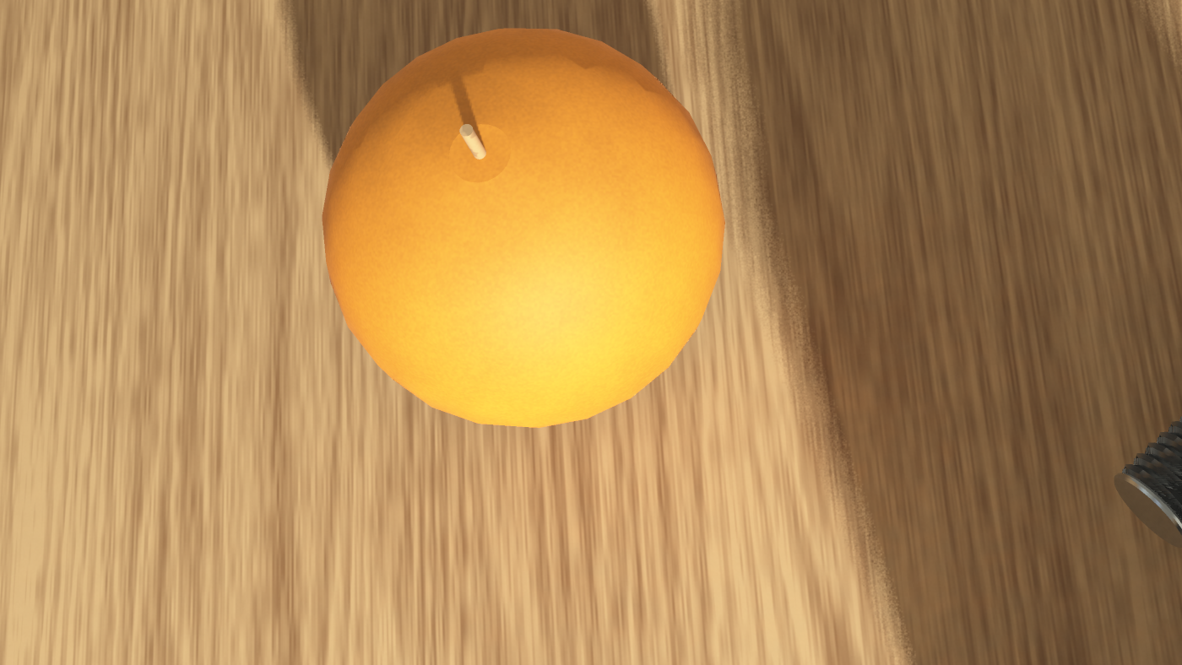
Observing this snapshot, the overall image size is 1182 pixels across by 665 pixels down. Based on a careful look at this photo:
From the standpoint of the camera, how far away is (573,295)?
1.012 feet

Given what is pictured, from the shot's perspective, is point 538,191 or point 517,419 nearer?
point 538,191

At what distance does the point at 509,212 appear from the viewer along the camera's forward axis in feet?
1.004

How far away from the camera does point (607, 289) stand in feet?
1.018

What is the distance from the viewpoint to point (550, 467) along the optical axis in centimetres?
36.9

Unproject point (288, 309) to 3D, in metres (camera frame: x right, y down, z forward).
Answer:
(-0.072, -0.006, 0.393)

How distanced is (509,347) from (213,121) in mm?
140

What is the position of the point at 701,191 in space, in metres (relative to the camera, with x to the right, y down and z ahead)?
(0.022, -0.028, 0.324)

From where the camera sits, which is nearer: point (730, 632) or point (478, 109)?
point (478, 109)

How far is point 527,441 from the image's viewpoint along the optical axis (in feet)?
1.218

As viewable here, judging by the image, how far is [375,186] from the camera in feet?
1.039

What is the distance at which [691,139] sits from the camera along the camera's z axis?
1.074ft

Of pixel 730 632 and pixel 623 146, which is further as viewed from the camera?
pixel 730 632

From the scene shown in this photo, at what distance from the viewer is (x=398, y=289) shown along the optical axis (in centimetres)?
31.4

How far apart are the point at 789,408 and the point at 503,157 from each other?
0.313 feet

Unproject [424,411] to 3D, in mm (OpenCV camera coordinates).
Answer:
(-38, 18, 378)

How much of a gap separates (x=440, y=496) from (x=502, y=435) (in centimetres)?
2.0

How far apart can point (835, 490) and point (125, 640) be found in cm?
16.4

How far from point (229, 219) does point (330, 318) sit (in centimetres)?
3.9

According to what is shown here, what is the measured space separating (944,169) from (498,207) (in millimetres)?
120

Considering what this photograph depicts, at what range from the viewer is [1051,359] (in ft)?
1.167
